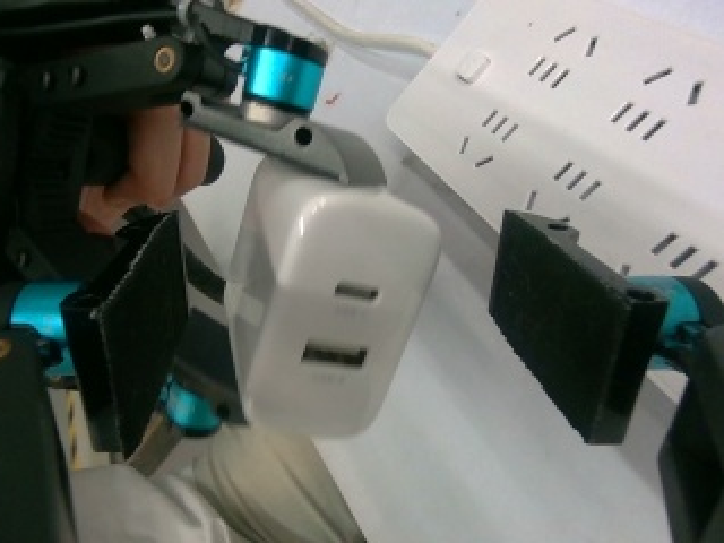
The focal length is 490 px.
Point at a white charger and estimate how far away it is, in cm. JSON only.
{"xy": [338, 245], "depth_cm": 8.3}
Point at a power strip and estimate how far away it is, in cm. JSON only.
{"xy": [584, 118], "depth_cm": 17.2}
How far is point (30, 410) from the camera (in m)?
0.059
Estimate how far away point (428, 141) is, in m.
0.221
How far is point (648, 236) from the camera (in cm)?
14.7
